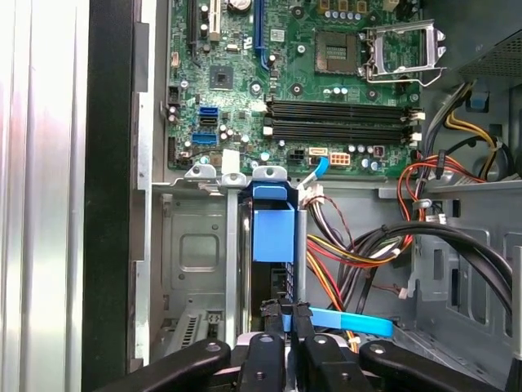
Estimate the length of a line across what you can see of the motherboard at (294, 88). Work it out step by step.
Physical span ~ 24.3 cm
Endpoints: (168, 88), (418, 88)
Span in the image = 418 - 168 = 250 px
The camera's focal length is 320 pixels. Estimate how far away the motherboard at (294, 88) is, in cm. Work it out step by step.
Distance = focal length * physical span / span in the image = 320 * 24.3 / 250 = 31.1 cm
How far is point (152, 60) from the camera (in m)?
0.149
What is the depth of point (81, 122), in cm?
30.5
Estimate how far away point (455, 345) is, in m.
0.270
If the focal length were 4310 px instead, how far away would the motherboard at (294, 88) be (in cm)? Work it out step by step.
Distance = focal length * physical span / span in the image = 4310 * 24.3 / 250 = 418.9 cm
